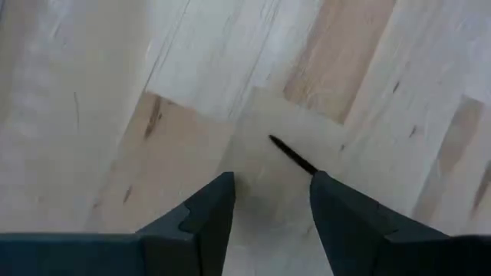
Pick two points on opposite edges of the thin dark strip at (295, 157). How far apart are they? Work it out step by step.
Actual size ≈ 2.4 cm
Opposite edges: (268, 135), (315, 173)
Apparent size = √((315 − 268)² + (173 − 135)²) = 60 px
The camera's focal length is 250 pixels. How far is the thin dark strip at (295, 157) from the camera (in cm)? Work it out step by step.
Distance from the camera = focal length × actual size / apparent size = 250 × 2.4 / 60 = 10.0 cm
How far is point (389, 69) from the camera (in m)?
0.101
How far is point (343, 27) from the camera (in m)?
0.100
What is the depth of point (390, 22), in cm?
10.1
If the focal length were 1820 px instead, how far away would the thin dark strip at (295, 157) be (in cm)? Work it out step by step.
Distance from the camera = focal length × actual size / apparent size = 1820 × 2.4 / 60 = 72.8 cm
